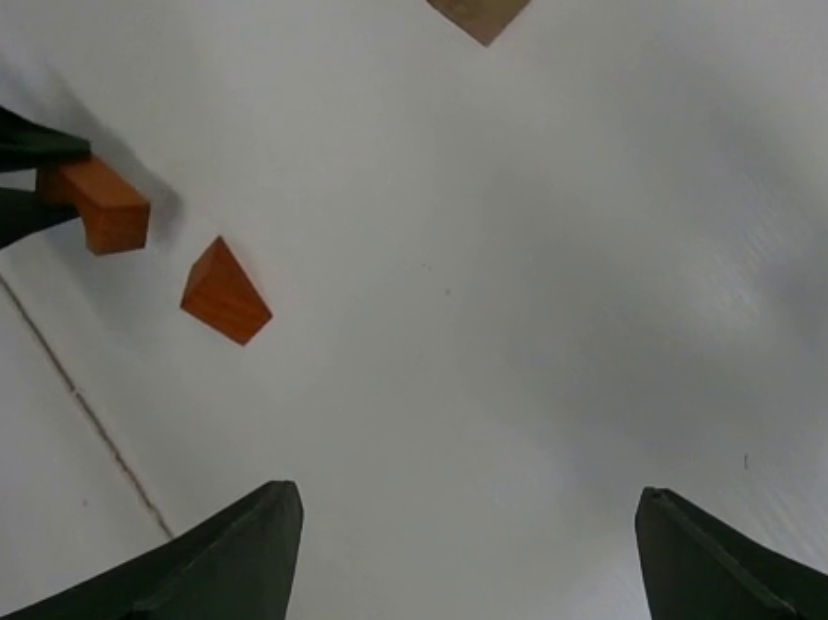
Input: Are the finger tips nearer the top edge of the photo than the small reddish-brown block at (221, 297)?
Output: No.
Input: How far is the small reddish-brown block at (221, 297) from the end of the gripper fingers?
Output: 293 millimetres.
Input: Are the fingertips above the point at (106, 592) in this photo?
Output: Yes.
